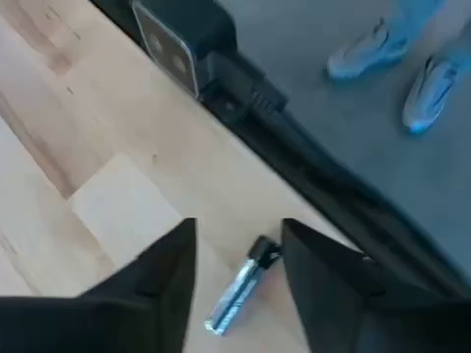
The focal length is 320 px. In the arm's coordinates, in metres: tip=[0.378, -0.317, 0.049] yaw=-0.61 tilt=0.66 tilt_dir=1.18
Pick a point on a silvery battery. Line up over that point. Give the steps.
Silvery battery: pixel (237, 288)
Going straight down, the gripper lands at: (252, 247)
Gap right in the image ≈ -0.008 m
Gap up in the image ≈ -0.019 m
Image right, in the arm's axes = (cos(yaw), sin(yaw)) = (cos(-0.61), sin(-0.61)) = (0.820, -0.573)
Image up, in the arm's axes = (-sin(yaw), cos(yaw)) = (0.573, 0.820)
Move = gap right × image right + gap up × image up = -0.008 × (0.820, -0.573) + (-0.019) × (0.573, 0.820) = (-0.017, -0.011) m
Target = tip + move = (0.378, -0.317) + (-0.017, -0.011) = (0.361, -0.328) m
Length of the move = √((-0.017)² + (-0.011)²) = 0.02025 m
Lined up before the move (within 0.02 m)? 0.02025 ≥ 0.02, so no
